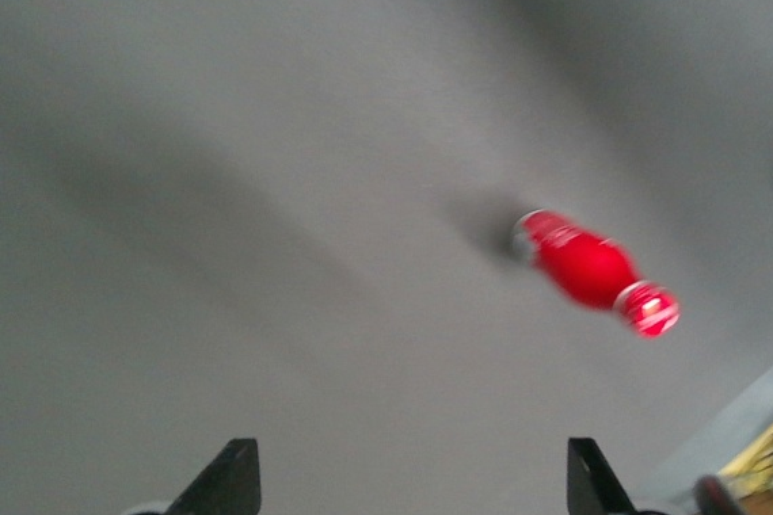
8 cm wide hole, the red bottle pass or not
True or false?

True

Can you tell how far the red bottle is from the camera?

36.0 cm.

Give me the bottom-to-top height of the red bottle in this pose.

Its top is 17.8 cm up.

